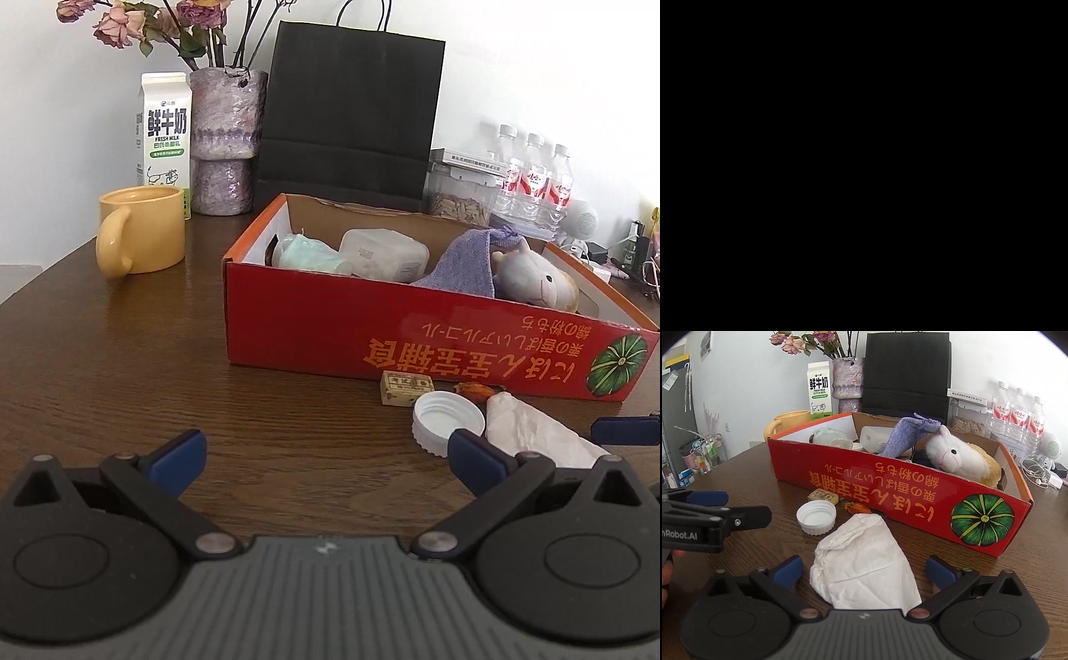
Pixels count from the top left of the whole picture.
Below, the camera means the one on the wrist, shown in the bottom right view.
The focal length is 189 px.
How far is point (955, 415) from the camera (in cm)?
41.4
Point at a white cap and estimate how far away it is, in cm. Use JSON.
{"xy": [815, 516], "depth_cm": 18.9}
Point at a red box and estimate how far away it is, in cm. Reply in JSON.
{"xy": [897, 493], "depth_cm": 17.6}
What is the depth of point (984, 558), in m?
0.158
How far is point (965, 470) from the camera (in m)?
0.198
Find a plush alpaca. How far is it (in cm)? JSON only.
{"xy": [961, 457], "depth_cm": 19.4}
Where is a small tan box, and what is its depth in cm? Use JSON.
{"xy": [822, 495], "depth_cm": 21.6}
